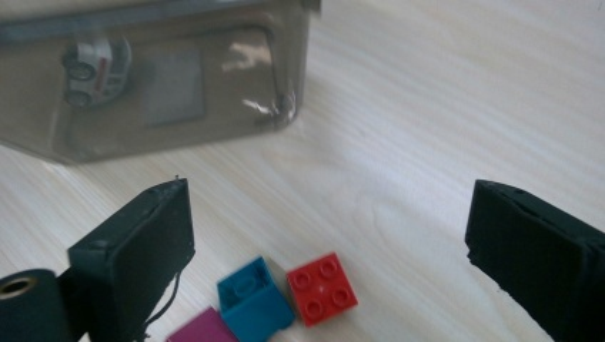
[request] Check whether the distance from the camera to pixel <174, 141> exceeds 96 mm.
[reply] Yes
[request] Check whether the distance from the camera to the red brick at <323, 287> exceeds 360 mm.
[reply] No
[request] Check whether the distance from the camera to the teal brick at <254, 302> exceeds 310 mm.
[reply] No
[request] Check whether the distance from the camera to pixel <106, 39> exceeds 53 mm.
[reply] Yes
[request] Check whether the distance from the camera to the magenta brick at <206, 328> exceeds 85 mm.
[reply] Yes
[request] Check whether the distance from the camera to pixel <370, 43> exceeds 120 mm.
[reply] Yes
